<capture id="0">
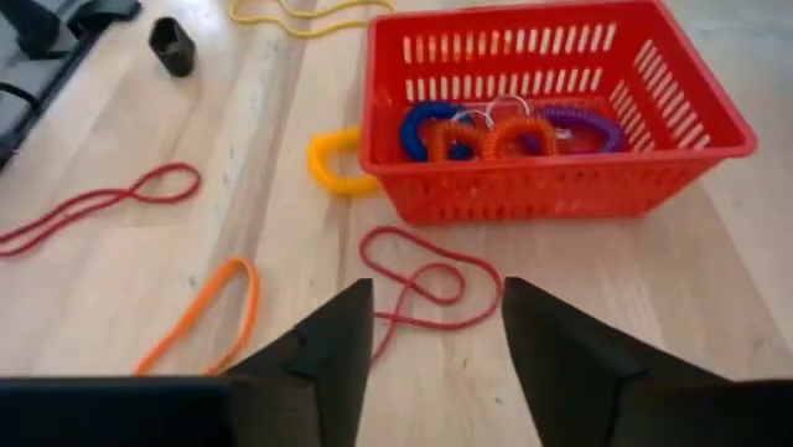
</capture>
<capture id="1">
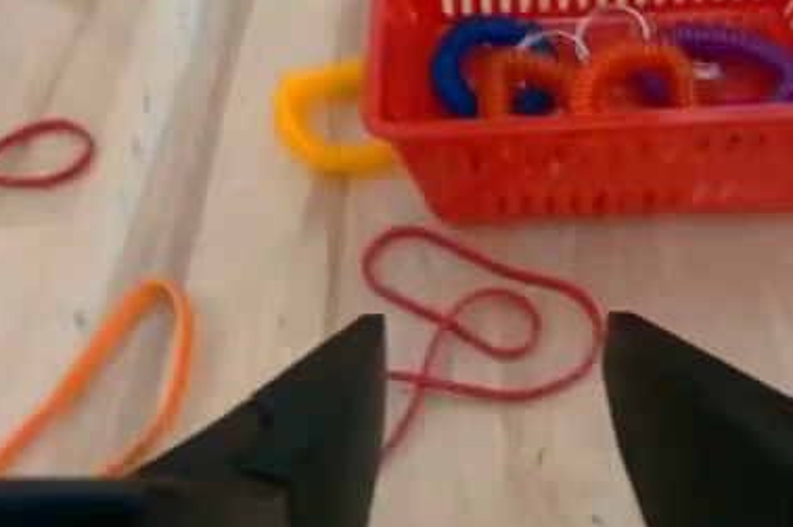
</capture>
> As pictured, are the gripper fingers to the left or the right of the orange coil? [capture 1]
left
